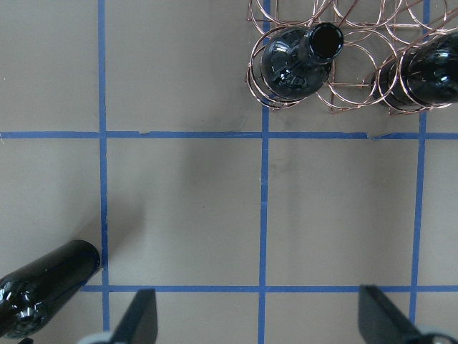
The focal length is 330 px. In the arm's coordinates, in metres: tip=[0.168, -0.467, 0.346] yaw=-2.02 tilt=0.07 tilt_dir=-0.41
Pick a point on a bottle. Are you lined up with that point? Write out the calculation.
Bottle: at (36, 290)
Spot straight below the gripper: (240, 205)
Gap right in the picture ≈ -0.230 m
Gap up in the picture ≈ -0.072 m
Picture right, in the arm's axes = (cos(yaw), sin(yaw)) = (cos(-2.02), sin(-2.02)) = (-0.434, -0.901)
Picture up, in the arm's axes = (-sin(yaw), cos(yaw)) = (0.901, -0.434)
Move = gap right * picture right + gap up * picture up = -0.230 * (-0.434, -0.901) + (-0.072) * (0.901, -0.434) = (0.035, 0.238) m
Target = tip + move = (0.168, -0.467) + (0.035, 0.238) = (0.203, -0.229) m
Length of the move = sqrt(0.035^2 + 0.238^2) = 0.241 m
Lined up (within 0.02 m)? 0.241 >= 0.02, so no
